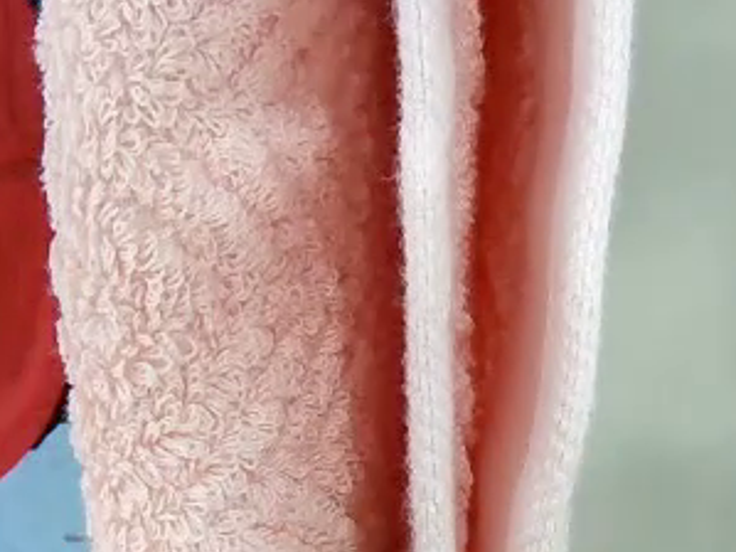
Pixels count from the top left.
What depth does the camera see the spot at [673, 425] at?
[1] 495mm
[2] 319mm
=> 1
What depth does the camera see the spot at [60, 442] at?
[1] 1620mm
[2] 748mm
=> 1
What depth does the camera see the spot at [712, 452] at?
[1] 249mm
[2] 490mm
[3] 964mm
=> 2
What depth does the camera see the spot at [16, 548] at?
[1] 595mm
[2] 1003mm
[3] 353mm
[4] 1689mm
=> 4
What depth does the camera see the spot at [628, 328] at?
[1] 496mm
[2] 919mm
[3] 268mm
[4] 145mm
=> 1
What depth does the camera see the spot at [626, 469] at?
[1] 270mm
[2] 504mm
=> 2
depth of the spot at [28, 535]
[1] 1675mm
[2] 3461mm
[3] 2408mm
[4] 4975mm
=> 1
